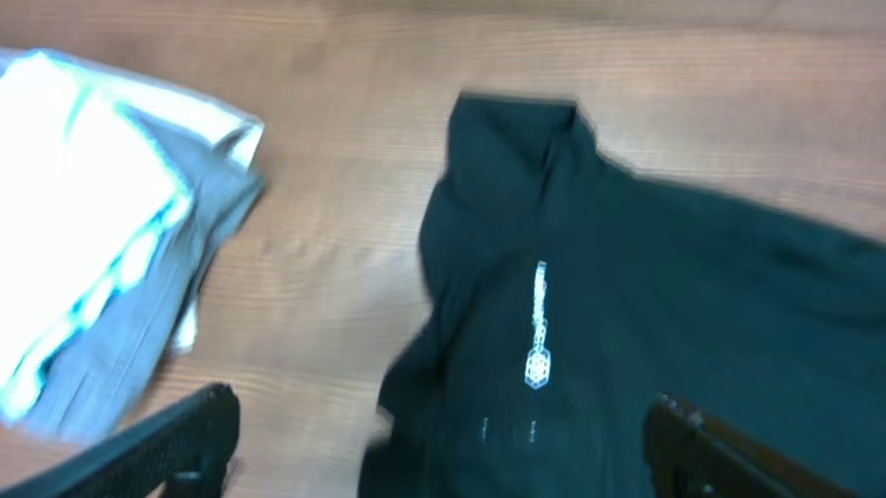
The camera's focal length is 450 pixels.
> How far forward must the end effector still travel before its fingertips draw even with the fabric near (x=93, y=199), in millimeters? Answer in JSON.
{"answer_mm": 257}
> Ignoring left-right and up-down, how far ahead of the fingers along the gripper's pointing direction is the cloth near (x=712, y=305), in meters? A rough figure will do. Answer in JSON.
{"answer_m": 0.26}
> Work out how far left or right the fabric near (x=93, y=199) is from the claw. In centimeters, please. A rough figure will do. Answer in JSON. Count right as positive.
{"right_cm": -27}
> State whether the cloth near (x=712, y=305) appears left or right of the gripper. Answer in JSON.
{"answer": "right"}
